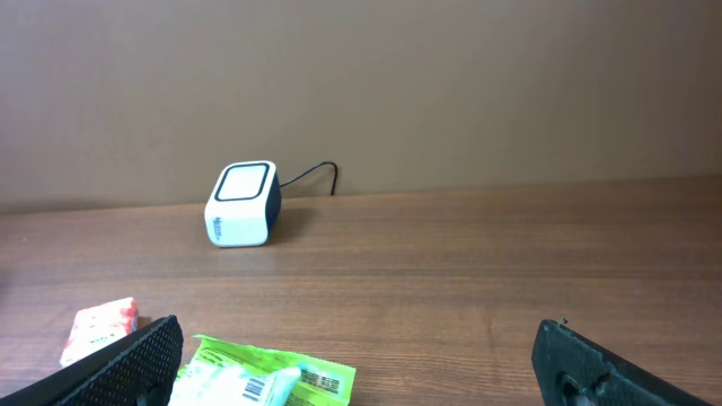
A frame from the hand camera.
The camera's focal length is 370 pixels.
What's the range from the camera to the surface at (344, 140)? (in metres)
0.602 m.
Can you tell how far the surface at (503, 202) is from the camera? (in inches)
21.5 in.
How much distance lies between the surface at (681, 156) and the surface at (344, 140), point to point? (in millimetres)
518 mm.
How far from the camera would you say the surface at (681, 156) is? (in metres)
0.551 m.
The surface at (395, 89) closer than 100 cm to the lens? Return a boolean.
True
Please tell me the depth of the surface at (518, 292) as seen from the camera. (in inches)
14.5 in.
